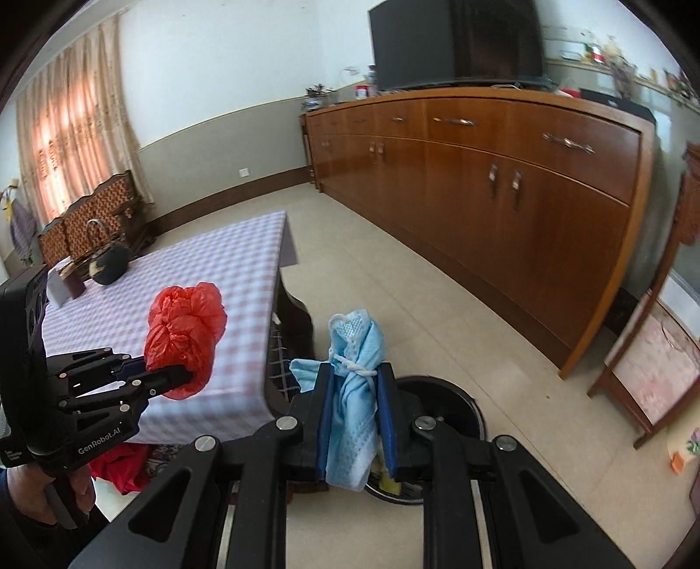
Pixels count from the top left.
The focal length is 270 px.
* **distance from camera to the point at 415,423:** 3.0 inches
* **proximity winner the point at 441,85 vs the point at 173,173:** The point at 441,85
* **the point at 558,401 depth value:** 23.1 inches
* **the point at 415,423 → the point at 333,111 length:** 73.7 inches
* **farther item, the point at 203,470 vs the point at 204,152:** The point at 204,152
* **the point at 333,111 z-depth:** 56.6 inches
